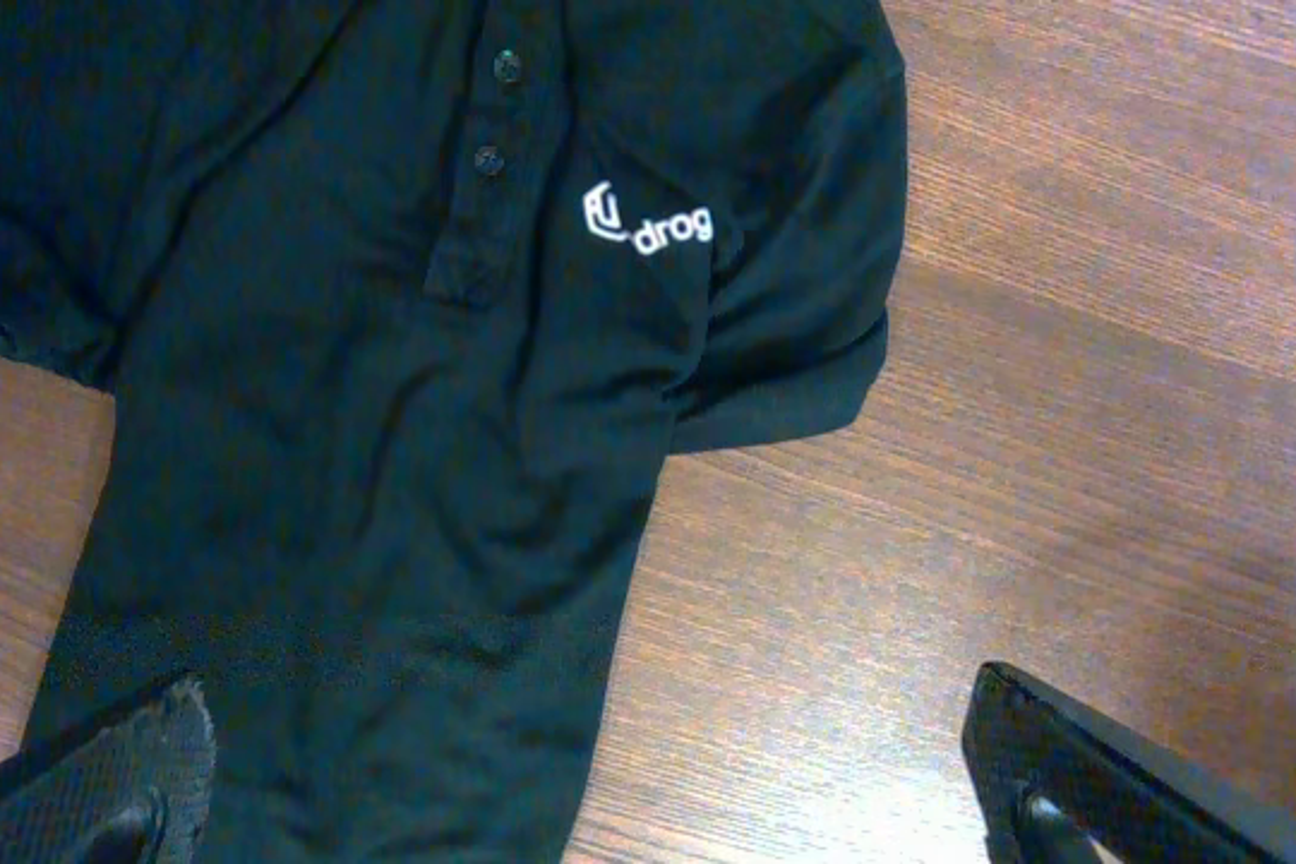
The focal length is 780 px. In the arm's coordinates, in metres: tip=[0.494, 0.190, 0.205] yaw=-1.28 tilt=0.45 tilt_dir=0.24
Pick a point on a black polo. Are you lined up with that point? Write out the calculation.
Black polo: pixel (452, 253)
Where the gripper would land: (578, 518)
Error right in the image ~ -0.047 m
Error up in the image ~ 0.099 m
Image right, in the arm's axes = (cos(yaw), sin(yaw)) = (cos(-1.28), sin(-1.28)) = (0.287, -0.958)
Image up, in the arm's axes = (-sin(yaw), cos(yaw)) = (0.958, 0.287)
Move = error right * image right + error up * image up = -0.047 * (0.287, -0.958) + 0.099 * (0.958, 0.287) = (0.081, 0.073) m
Goal = tip + move = (0.494, 0.190) + (0.081, 0.073) = (0.575, 0.263) m
Length of the move = sqrt(0.081**2 + 0.073**2) = 0.109 m
Lined up (within 0.02 m)? 0.109 >= 0.02, so no
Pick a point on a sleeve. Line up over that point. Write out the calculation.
Sleeve: pixel (788, 370)
Where the gripper would land: (578, 518)
Error right in the image ~ 0.079 m
Error up in the image ~ 0.057 m
Image right, in the arm's axes = (cos(yaw), sin(yaw)) = (cos(-1.28), sin(-1.28)) = (0.287, -0.958)
Image up, in the arm's axes = (-sin(yaw), cos(yaw)) = (0.958, 0.287)
Move = error right * image right + error up * image up = 0.079 * (0.287, -0.958) + 0.057 * (0.958, 0.287) = (0.077, -0.059) m
Goal = tip + move = (0.494, 0.190) + (0.077, -0.059) = (0.571, 0.131) m
Length of the move = sqrt(0.077**2 + (-0.059)**2) = 0.097 m
Lined up before moving (within 0.02 m)? 0.097 >= 0.02, so no
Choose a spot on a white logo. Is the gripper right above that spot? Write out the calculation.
White logo: pixel (685, 226)
Where the gripper would land: (578, 518)
Error right in the image ~ 0.038 m
Error up in the image ~ 0.109 m
Image right, in the arm's axes = (cos(yaw), sin(yaw)) = (cos(-1.28), sin(-1.28)) = (0.287, -0.958)
Image up, in the arm's axes = (-sin(yaw), cos(yaw)) = (0.958, 0.287)
Move = error right * image right + error up * image up = 0.038 * (0.287, -0.958) + 0.109 * (0.958, 0.287) = (0.115, -0.005) m
Goal = tip + move = (0.494, 0.190) + (0.115, -0.005) = (0.609, 0.185) m
Length of the move = sqrt(0.115**2 + (-0.005)**2) = 0.115 m
Lined up (within 0.02 m)? 0.115 >= 0.02, so no
